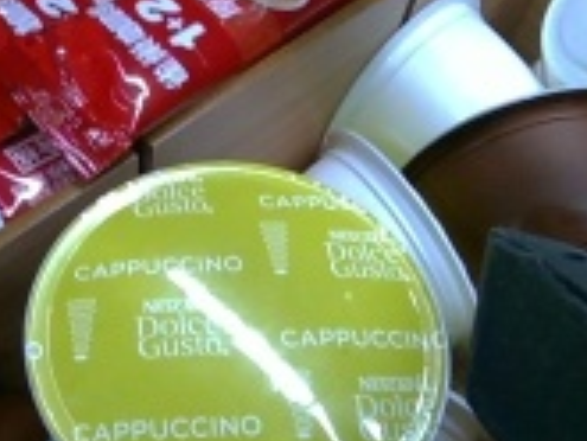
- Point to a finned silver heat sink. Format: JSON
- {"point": null}
- Locate any red sachets and estimate the distance from the camera (inches). Format: JSON
- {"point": [40, 55], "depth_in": 5}
